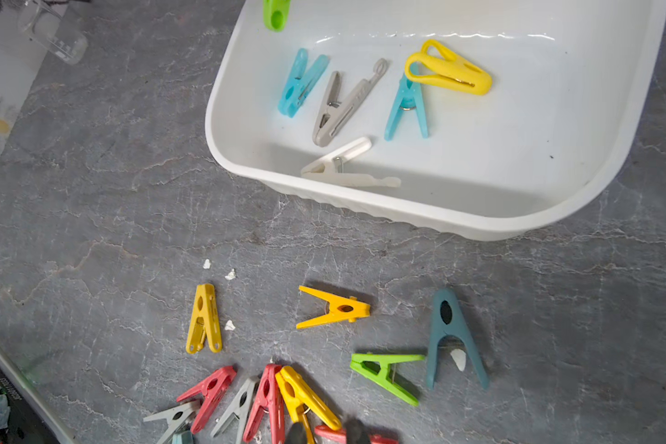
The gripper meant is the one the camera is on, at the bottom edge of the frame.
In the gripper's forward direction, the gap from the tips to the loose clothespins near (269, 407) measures 94 mm.
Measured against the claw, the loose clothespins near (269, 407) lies left.
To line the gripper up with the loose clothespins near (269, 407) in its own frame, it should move 37 mm to the left and 98 mm down.
